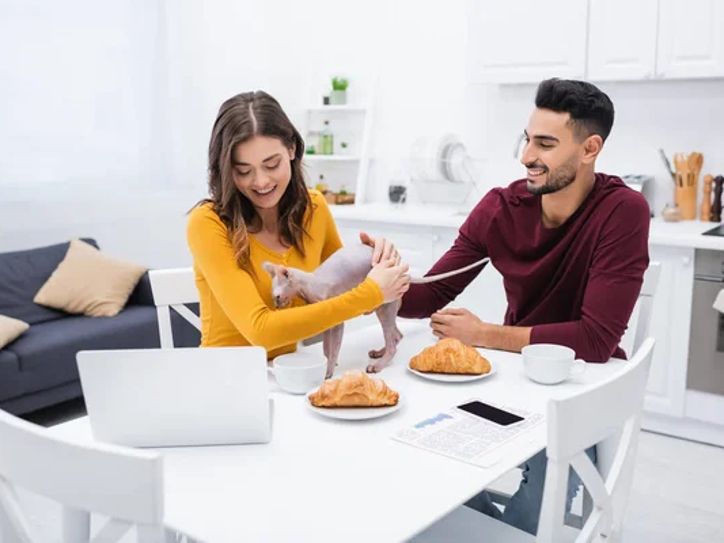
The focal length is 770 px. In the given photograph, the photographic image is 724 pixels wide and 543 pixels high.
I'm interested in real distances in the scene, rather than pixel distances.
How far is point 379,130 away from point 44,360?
233 centimetres

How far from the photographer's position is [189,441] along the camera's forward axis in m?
1.31

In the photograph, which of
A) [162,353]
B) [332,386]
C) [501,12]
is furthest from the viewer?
[501,12]

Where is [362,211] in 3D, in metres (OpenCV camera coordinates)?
(0.00, -0.33, 4.20)

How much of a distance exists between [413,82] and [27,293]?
2360mm

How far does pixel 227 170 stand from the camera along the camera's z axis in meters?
1.78

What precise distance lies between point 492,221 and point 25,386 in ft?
7.08

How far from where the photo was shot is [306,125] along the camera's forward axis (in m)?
4.88

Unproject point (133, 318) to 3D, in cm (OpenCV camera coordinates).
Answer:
(-108, 22, 368)

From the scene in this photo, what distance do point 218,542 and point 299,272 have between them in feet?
2.56

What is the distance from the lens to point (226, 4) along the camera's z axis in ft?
15.4

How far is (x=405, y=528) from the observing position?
1046mm

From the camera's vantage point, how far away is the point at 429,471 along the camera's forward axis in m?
1.22

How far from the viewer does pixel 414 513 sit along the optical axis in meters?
1.09

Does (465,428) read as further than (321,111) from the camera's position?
No

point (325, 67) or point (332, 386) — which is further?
point (325, 67)

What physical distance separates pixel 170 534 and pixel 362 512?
42 centimetres

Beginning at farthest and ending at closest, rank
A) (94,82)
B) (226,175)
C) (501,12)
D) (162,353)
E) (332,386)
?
(94,82) > (501,12) > (226,175) > (332,386) > (162,353)

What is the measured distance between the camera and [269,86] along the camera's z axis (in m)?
4.75

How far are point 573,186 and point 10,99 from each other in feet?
10.3

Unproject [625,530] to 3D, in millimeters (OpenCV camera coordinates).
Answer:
(845, 830, 2466)

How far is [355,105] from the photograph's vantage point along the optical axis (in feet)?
15.1

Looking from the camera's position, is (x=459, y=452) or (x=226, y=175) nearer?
(x=459, y=452)
